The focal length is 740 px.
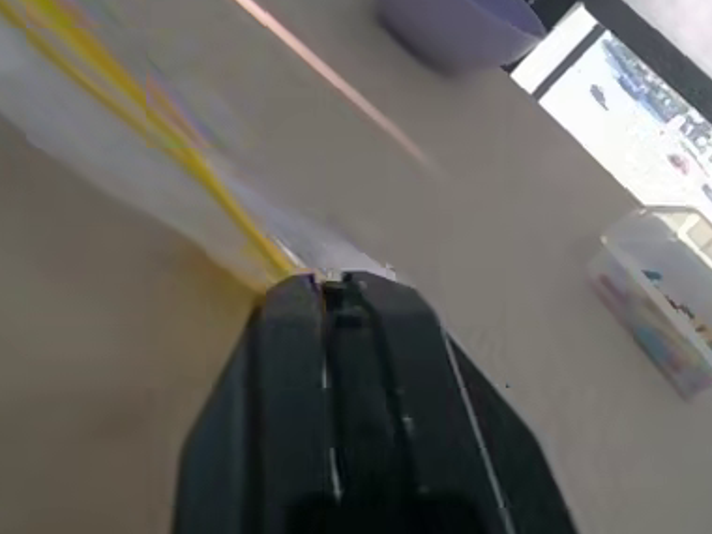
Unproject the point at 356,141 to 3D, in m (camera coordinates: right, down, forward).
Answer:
(0.000, -0.061, 0.357)

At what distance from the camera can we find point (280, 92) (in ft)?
1.118

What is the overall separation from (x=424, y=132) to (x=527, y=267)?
9.5cm

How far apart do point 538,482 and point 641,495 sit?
258mm

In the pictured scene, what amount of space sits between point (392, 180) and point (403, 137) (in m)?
0.051

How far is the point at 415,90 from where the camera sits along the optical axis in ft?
1.485

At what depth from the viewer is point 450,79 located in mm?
506

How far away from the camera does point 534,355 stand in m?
0.324

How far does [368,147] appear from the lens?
0.359 metres

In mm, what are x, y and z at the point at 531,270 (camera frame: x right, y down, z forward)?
(86, 1, 380)

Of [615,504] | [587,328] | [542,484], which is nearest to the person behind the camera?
[542,484]

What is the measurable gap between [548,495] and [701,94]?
0.792 m

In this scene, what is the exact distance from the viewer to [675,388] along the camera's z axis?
391mm

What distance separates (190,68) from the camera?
30.4 centimetres

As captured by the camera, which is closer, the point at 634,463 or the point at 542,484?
the point at 542,484

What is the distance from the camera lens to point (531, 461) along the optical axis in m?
0.069

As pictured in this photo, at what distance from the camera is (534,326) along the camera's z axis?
34.3cm

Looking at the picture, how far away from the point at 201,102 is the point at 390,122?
0.133 metres

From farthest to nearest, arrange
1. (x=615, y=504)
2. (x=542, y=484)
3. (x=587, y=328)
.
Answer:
(x=587, y=328) → (x=615, y=504) → (x=542, y=484)

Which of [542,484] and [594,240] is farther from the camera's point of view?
[594,240]

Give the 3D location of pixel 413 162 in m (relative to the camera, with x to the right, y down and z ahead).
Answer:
(0.028, -0.054, 0.380)

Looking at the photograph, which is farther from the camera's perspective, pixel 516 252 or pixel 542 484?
pixel 516 252

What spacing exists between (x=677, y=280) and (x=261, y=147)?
26.0 centimetres
